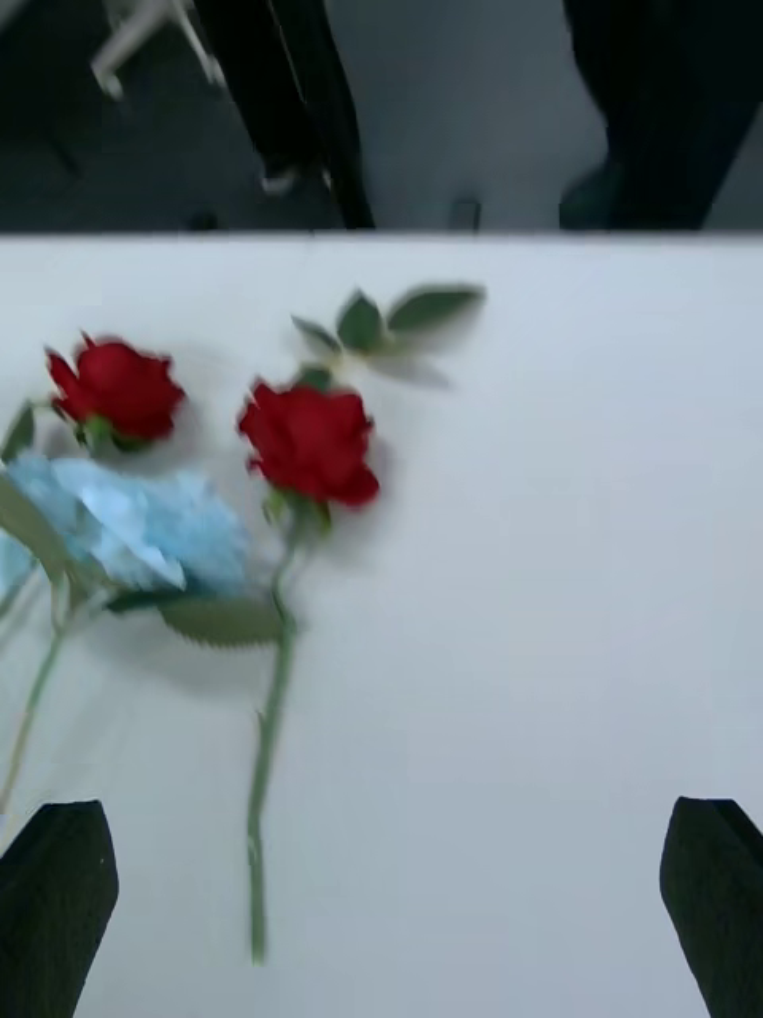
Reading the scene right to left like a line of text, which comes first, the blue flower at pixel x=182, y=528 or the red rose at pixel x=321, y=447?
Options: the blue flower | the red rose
the red rose
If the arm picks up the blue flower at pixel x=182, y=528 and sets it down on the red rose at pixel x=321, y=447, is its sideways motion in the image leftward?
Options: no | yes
no
